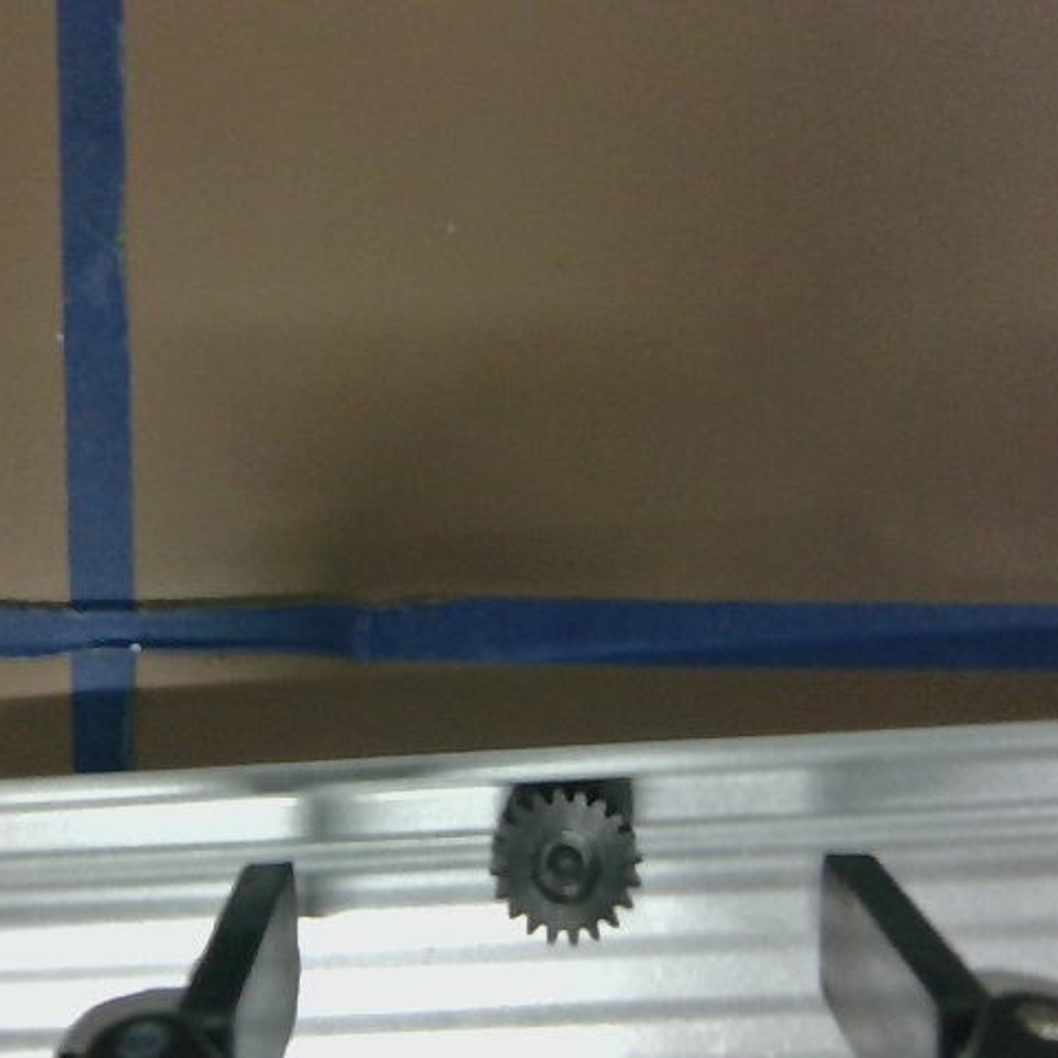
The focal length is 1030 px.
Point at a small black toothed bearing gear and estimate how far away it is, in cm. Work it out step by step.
Position in the image: (565, 847)
Edge pixels: (560, 932), (572, 789)
Size in the image = sqrt((572 - 560)^2 + (932 - 789)^2) = 144 px
Actual size: about 2.0 cm
Depth = focal length * actual size / size in the image = 1030 * 2.0 / 144 = 14.3 cm
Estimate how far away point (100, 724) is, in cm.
16.1
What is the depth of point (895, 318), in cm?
15.2
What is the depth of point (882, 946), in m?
0.122
